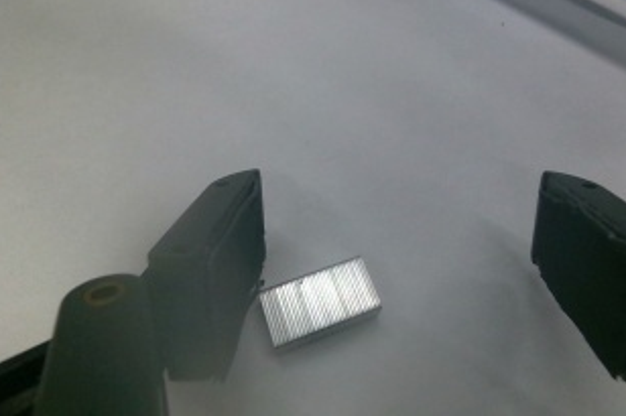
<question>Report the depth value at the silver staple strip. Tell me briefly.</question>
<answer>In this image, the depth of the silver staple strip is roughly 3.8 inches.</answer>
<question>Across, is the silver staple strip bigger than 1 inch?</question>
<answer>No</answer>
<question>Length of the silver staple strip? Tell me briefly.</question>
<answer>Judging from the image, the silver staple strip is about 1.0 inches long.</answer>
